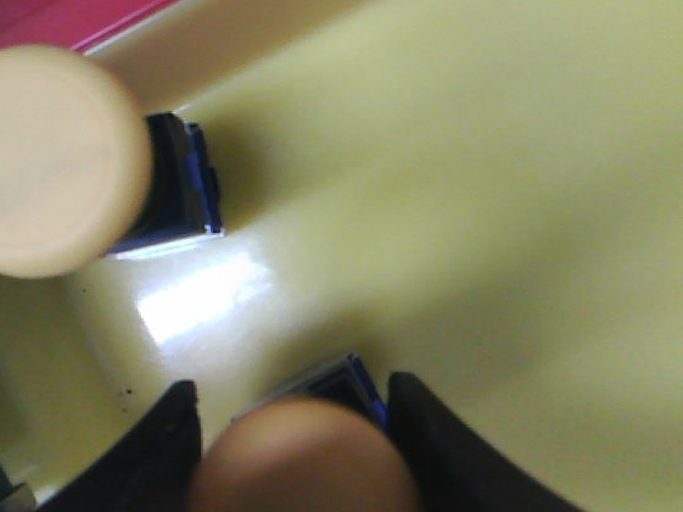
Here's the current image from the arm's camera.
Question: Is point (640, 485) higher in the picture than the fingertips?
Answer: No.

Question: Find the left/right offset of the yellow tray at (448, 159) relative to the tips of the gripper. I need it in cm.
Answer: Right 4.2 cm.

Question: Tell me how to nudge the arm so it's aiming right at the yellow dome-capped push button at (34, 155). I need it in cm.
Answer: Left 4.5 cm / up 5.2 cm.

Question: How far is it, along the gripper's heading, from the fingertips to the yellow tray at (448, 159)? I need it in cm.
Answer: 7.3 cm.

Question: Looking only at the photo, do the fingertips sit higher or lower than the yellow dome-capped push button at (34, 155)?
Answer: Lower.

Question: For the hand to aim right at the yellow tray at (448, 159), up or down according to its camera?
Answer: Up.

